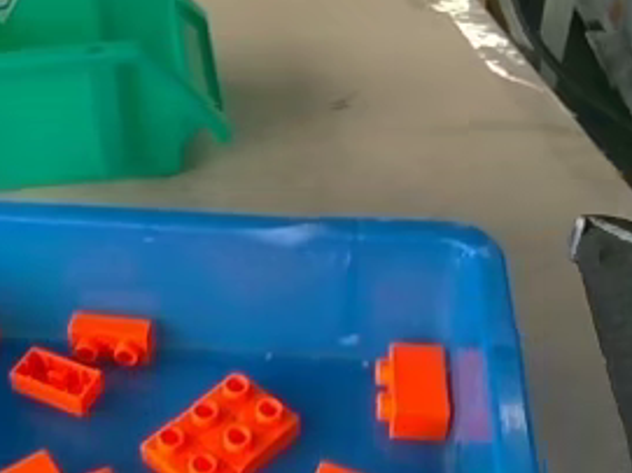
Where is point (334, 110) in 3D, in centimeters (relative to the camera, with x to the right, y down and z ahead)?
(0.8, -6.4, 47.2)

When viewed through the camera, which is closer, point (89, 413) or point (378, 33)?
point (89, 413)

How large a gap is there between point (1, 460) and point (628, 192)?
28.6 cm

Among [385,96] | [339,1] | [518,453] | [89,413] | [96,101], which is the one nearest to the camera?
[518,453]

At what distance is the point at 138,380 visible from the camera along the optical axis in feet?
1.06

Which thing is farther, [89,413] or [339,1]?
[339,1]

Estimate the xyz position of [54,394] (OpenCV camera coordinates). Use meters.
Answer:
(-0.089, 0.054, 0.307)

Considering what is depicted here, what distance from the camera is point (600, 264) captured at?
10.2cm

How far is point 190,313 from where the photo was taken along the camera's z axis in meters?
0.33

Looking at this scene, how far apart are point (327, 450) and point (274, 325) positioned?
0.159ft

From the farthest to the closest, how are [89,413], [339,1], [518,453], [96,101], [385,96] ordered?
[339,1] > [385,96] > [96,101] > [89,413] > [518,453]

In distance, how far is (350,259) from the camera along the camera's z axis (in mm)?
309

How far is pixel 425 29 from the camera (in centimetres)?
53.6

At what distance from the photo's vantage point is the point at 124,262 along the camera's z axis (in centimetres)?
31.5

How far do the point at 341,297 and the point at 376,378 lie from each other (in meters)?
0.03

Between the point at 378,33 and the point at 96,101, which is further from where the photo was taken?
the point at 378,33

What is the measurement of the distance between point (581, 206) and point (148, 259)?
7.80 inches

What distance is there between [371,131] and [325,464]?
22.6 centimetres

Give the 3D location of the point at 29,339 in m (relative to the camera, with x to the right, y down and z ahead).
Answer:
(-0.108, 0.039, 0.337)

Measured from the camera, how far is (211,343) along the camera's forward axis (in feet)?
1.10

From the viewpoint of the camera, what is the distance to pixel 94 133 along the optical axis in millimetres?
396

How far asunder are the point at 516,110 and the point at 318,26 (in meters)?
0.13

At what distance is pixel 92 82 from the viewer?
374mm
